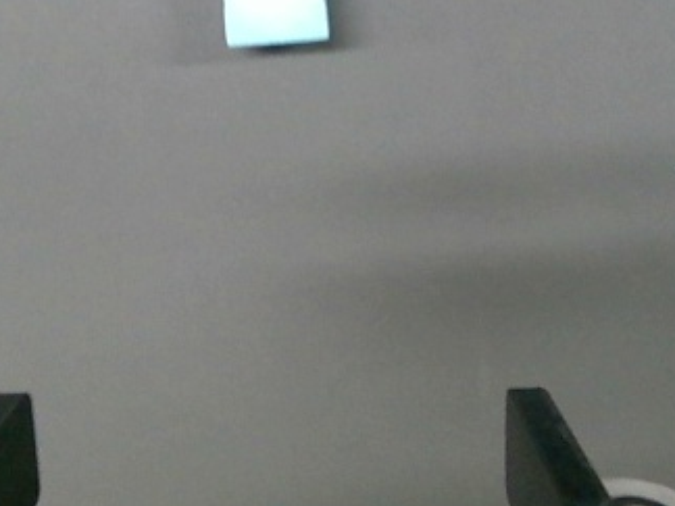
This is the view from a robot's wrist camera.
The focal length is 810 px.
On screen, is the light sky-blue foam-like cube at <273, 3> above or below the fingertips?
The light sky-blue foam-like cube at <273, 3> appears above the fingertips in the photo.
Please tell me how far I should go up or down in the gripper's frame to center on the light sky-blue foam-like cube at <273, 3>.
In gripper coordinates, the vertical correction needed to align with the light sky-blue foam-like cube at <273, 3> is 11.3cm up.
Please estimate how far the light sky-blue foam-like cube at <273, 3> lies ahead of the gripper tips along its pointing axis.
The fingertips would draw even with the light sky-blue foam-like cube at <273, 3> after a forward move of 31.8cm.
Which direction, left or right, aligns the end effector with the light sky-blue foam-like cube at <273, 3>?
Compared with the jaws, the light sky-blue foam-like cube at <273, 3> is off to the left.
